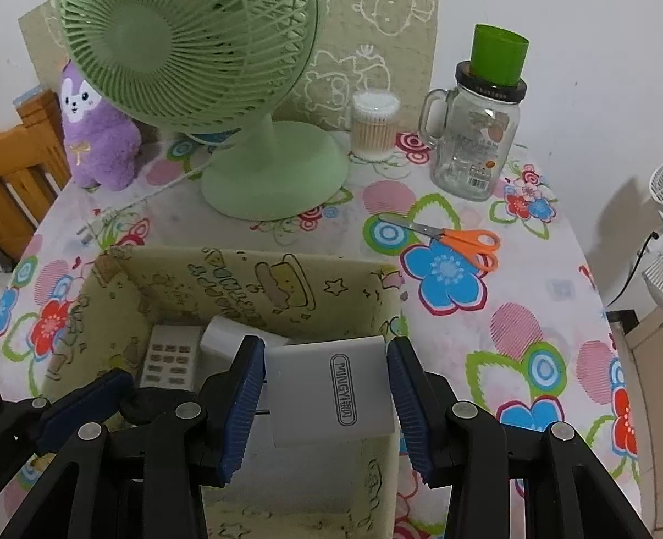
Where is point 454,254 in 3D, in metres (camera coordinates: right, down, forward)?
(0.118, -0.014, 0.309)

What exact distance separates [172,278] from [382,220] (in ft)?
0.688

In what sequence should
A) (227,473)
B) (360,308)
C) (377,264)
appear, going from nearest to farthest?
1. (227,473)
2. (377,264)
3. (360,308)

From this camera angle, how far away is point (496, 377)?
0.237m

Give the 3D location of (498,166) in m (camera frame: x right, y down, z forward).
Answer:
(0.171, -0.104, 0.304)

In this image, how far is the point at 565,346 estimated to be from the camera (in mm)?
246

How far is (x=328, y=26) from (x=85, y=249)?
392 mm

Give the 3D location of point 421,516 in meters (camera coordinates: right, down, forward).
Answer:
(0.062, 0.169, 0.180)

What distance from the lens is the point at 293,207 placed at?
340 mm

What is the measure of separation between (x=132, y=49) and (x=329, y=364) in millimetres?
215

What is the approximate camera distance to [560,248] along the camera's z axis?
1.019 ft

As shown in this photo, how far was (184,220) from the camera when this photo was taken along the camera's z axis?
1.128ft

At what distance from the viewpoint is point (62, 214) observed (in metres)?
0.364

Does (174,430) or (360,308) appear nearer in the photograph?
(174,430)

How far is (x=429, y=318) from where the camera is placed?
0.270m

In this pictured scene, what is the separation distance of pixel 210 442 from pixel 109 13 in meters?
0.235

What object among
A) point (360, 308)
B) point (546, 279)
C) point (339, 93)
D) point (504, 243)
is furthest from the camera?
point (339, 93)

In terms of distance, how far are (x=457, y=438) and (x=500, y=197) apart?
13.94 inches

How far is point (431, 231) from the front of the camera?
0.325 metres

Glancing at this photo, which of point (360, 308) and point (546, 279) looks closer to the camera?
point (360, 308)

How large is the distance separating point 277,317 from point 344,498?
133 millimetres

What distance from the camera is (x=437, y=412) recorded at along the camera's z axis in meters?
0.078

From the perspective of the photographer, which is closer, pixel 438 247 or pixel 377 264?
pixel 377 264
